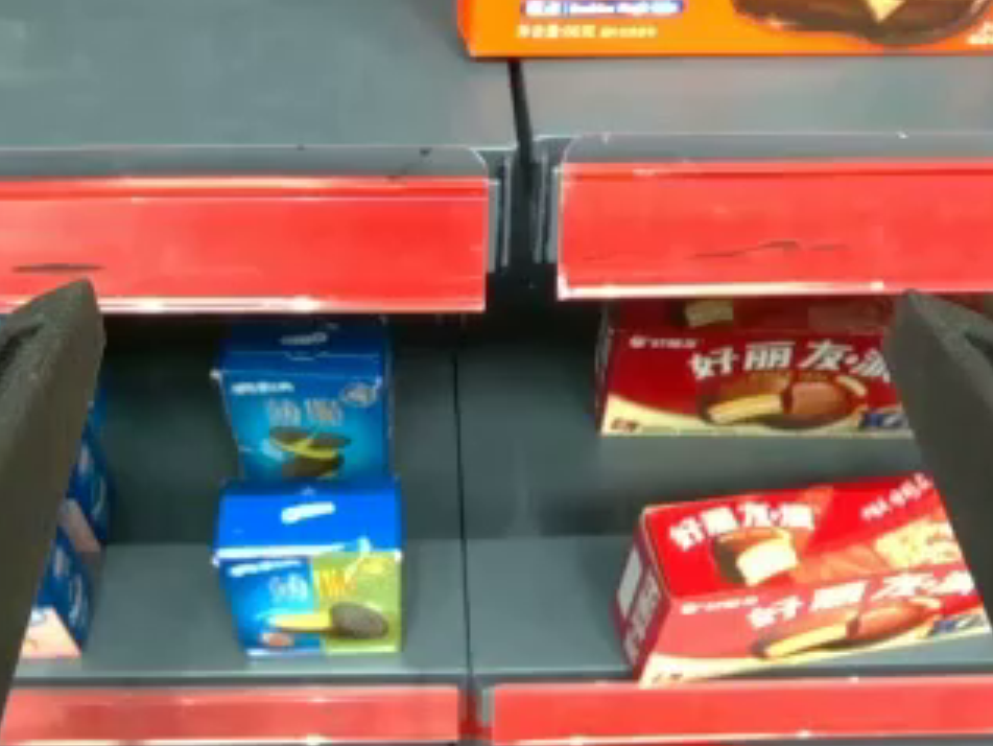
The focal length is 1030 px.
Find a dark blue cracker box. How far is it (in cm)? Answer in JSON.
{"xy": [302, 368], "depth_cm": 52.8}
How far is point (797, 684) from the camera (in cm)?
53.5
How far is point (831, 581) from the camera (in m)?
0.473
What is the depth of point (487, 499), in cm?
61.0
